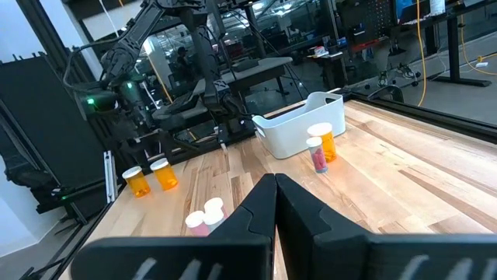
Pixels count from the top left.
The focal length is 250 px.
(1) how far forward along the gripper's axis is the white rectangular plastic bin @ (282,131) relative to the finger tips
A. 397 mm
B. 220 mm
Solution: A
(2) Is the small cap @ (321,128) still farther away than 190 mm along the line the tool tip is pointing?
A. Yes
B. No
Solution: A
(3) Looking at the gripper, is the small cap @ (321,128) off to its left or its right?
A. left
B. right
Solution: B
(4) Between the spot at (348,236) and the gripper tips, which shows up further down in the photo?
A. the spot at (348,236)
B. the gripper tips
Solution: A
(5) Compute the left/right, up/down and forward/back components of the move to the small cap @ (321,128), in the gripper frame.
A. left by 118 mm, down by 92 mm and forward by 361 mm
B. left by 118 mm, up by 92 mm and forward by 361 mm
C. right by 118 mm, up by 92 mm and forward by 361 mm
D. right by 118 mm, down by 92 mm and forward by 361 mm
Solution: D
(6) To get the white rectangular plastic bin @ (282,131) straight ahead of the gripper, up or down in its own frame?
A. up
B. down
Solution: B
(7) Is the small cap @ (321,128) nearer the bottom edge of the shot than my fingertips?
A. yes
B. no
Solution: B
